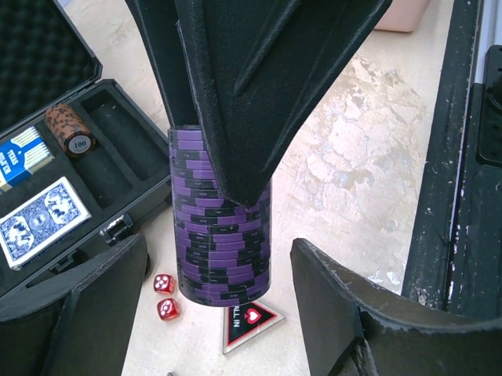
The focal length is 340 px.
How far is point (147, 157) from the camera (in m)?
0.423
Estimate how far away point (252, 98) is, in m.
0.103
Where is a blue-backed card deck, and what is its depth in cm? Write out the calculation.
Location: (51, 215)
Edges: (3, 248), (78, 198)
Size in pixels = sqrt((78 - 3)**2 + (248 - 198)**2) = 90 px
True size ~ 9.1 cm
Distance from the camera = focal length * true size / size in pixels = 340 * 9.1 / 90 = 34.4 cm
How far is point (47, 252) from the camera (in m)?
0.349
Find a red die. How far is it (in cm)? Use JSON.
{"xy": [167, 307], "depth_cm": 34.1}
